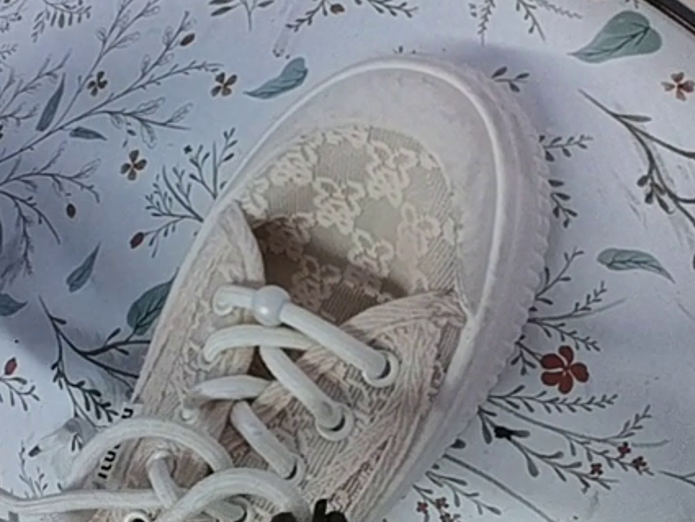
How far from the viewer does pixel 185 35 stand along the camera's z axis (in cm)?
24.1

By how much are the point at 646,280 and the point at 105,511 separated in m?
0.163

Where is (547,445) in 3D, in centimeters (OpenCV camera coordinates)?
(6.0, 5.5, 15.4)

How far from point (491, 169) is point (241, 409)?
0.268 feet

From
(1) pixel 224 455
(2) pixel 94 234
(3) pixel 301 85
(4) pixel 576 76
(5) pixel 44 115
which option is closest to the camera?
(1) pixel 224 455

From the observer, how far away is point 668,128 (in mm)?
159

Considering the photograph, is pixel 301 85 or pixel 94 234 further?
pixel 94 234

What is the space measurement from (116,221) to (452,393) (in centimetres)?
17.0

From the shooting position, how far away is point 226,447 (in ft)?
0.402

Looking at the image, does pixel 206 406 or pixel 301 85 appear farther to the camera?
pixel 301 85

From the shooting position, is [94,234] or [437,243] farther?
[94,234]

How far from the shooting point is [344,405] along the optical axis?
125 mm

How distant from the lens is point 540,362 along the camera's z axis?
0.161 m

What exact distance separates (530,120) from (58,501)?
7.10 inches

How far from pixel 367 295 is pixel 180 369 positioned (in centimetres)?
5.3

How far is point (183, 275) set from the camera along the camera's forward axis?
0.156 meters

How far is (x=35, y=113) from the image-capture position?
272mm

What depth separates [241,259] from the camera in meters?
0.144

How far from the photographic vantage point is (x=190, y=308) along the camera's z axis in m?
0.148

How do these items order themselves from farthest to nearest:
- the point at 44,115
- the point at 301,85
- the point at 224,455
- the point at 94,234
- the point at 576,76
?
the point at 44,115
the point at 94,234
the point at 301,85
the point at 576,76
the point at 224,455

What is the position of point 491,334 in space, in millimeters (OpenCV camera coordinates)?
(35, 18, 132)

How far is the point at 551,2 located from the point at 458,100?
88 mm

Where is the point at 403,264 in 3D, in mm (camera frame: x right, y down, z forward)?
(14, 1, 140)
